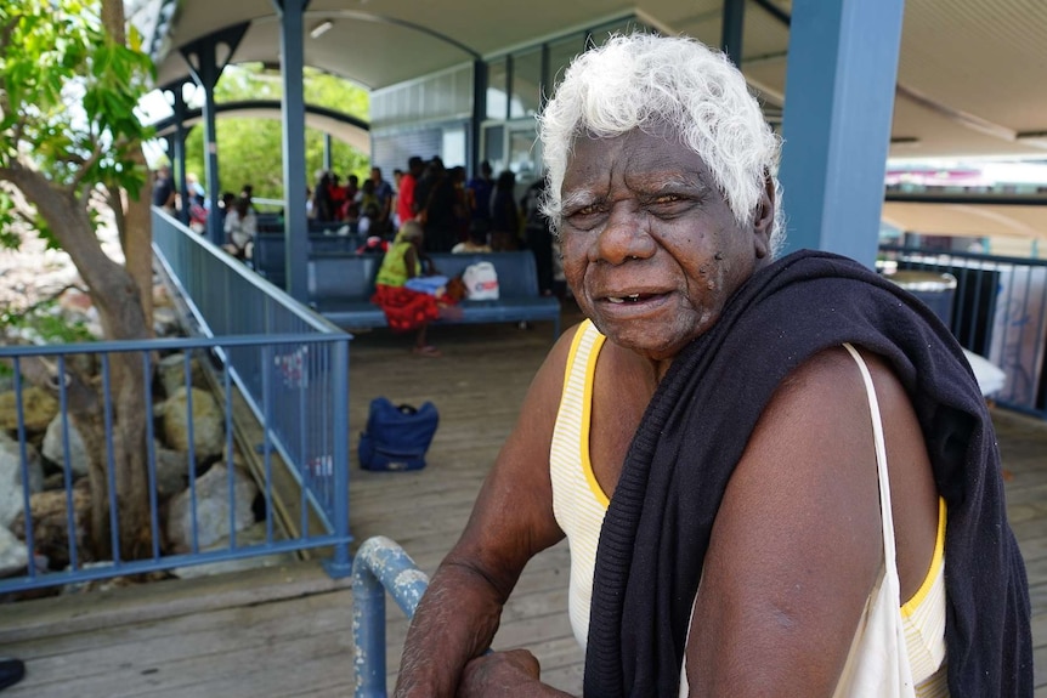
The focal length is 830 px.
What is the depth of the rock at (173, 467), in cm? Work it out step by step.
Edge pixels: (164, 446), (166, 498)
Actual size ≈ 35.7 cm
Size in the image = √((166 - 164)² + (498 - 446)²) = 52 px
Depth = focal length × actual size / size in the image = 830 × 35.7 / 52 = 569.8 cm
